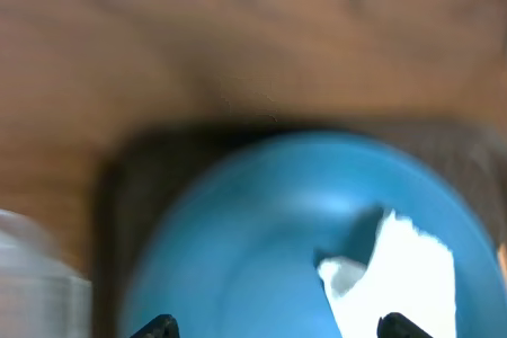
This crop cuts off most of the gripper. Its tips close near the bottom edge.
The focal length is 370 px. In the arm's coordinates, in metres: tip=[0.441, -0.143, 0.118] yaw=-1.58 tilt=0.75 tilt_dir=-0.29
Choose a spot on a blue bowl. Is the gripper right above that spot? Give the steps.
Blue bowl: at (278, 210)
Spot straight below the gripper: (224, 315)
Gap right in the image: about 0.029 m
Gap up in the image: about 0.062 m
Image right, in the arm's axes = (cos(yaw), sin(yaw)) = (cos(-1.58), sin(-1.58)) = (-0.009, -1.000)
Image up, in the arm's axes = (-sin(yaw), cos(yaw)) = (1.000, -0.009)
Move = gap right * image right + gap up * image up = 0.029 * (-0.009, -1.000) + 0.062 * (1.000, -0.009) = (0.062, -0.030) m
Goal = tip + move = (0.441, -0.143) + (0.062, -0.030) = (0.503, -0.173) m
Distance to move = sqrt(0.062^2 + (-0.030)^2) = 0.069 m
Lined up (within 0.02 m)? 0.069 >= 0.02, so no
